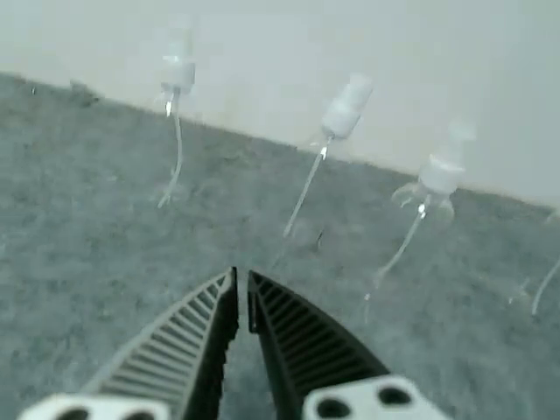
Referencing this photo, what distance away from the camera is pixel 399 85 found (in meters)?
0.42

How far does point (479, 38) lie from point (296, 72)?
0.18 m

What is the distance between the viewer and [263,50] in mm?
410

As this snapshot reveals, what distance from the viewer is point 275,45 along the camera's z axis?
1.334ft

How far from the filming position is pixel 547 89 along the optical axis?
399 mm

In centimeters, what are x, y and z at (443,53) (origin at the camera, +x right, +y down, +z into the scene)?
(16.8, -15.0, 39.0)

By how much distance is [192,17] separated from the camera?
39.2 cm

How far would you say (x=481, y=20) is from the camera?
36.4 cm

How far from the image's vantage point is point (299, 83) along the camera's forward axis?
431 millimetres

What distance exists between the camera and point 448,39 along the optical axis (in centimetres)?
38.0

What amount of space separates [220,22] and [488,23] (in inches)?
9.90

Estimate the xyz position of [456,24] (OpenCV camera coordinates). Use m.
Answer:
(0.171, -0.169, 0.369)

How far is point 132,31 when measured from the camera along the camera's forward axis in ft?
1.32

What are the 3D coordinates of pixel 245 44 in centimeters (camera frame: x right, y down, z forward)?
(-2.7, -16.6, 40.8)
